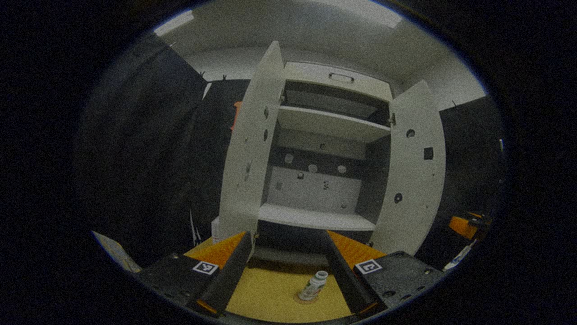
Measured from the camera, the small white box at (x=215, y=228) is 17.6 in away.
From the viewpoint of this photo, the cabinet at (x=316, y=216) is 22.5 in away.
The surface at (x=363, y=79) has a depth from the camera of 20.0 in.
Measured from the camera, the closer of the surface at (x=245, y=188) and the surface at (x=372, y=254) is the surface at (x=372, y=254).
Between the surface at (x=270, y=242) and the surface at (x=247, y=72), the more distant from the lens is the surface at (x=247, y=72).
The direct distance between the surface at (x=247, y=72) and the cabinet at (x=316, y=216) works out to 57.5 in.
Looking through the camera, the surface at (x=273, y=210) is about 23.3 in away.
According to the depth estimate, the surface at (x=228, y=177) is 8.8 in from the camera.
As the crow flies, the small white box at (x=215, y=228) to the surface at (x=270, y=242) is 9.9 in.
